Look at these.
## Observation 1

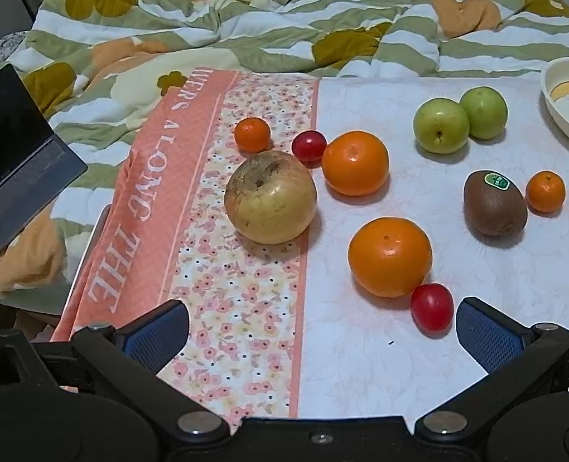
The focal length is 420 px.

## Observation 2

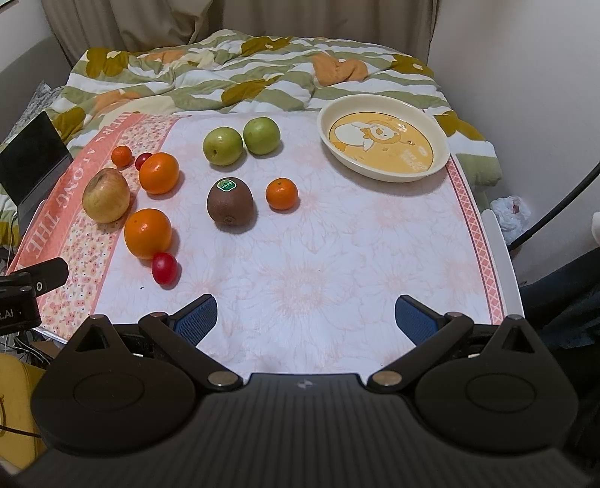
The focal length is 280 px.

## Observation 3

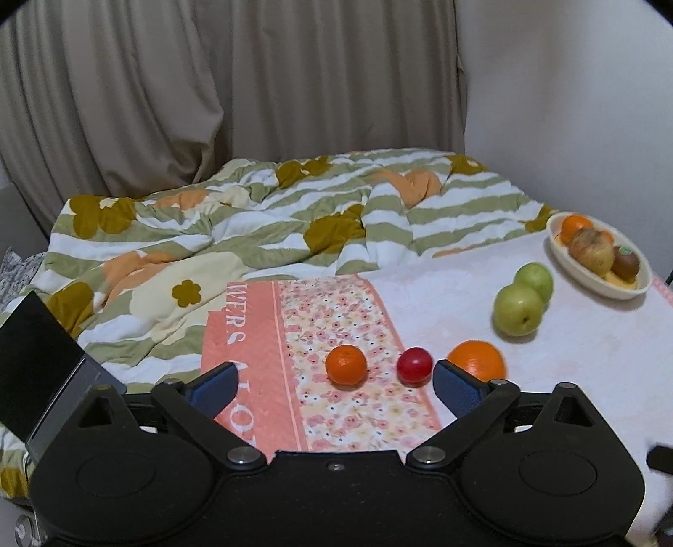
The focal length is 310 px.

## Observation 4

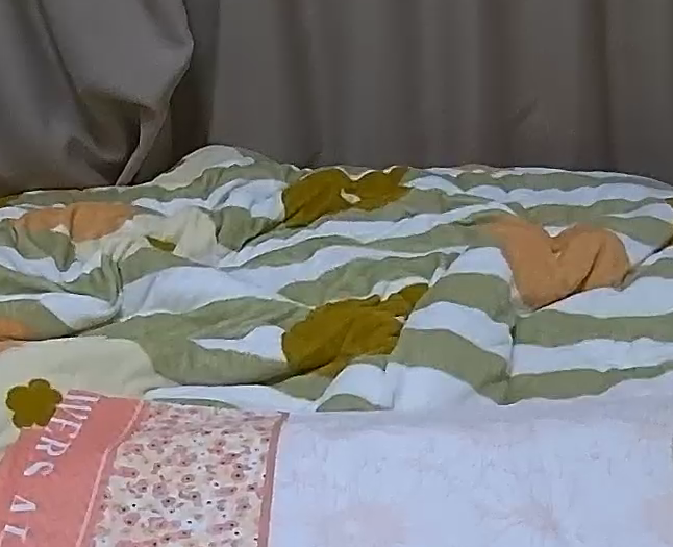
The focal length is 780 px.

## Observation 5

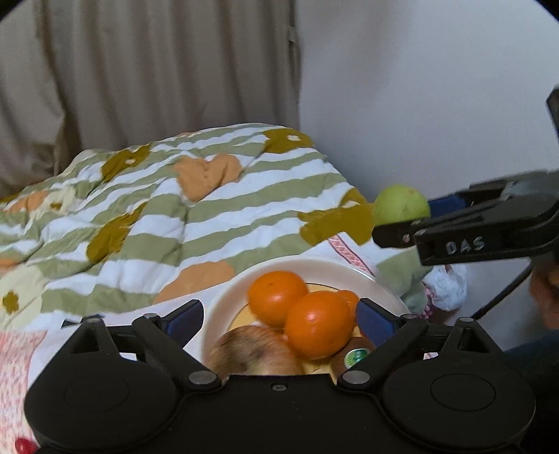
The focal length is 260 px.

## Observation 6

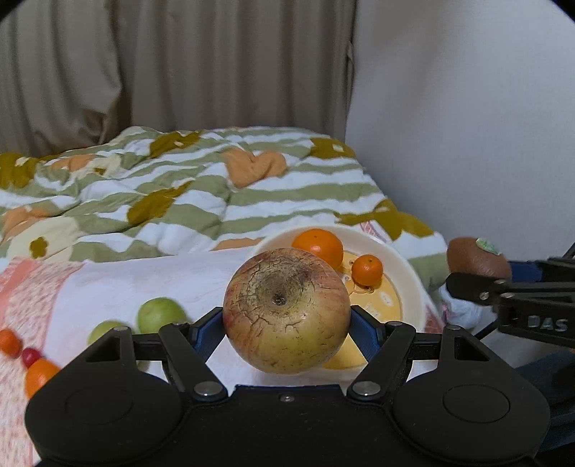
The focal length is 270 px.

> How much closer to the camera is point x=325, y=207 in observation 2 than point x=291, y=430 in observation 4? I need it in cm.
17.9 centimetres
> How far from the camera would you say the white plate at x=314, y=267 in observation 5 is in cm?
28.2 centimetres
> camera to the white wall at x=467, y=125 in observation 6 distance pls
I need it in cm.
58.0 centimetres
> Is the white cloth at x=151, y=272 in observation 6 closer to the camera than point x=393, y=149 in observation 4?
yep
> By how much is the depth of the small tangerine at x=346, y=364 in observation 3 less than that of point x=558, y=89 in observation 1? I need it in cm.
15.4 centimetres
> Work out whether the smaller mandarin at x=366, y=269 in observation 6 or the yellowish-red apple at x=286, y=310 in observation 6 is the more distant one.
the smaller mandarin
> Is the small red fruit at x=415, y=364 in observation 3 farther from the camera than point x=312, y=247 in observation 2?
nope
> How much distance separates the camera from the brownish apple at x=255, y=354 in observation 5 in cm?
17.3 centimetres
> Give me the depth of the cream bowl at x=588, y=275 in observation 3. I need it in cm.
30.4 centimetres
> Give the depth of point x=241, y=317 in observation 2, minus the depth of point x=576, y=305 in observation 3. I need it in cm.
-5.0 centimetres
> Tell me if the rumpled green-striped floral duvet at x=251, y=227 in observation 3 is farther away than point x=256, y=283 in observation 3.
yep
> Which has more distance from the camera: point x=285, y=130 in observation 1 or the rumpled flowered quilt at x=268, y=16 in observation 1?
the rumpled flowered quilt at x=268, y=16 in observation 1
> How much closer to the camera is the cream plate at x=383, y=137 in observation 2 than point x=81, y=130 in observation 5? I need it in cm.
46.8 centimetres
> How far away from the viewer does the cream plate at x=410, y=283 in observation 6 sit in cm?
28.9 centimetres
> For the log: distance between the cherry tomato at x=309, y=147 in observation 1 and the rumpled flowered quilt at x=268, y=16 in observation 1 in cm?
70.3 centimetres
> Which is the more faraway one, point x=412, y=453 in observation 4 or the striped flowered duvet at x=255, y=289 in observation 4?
the striped flowered duvet at x=255, y=289 in observation 4
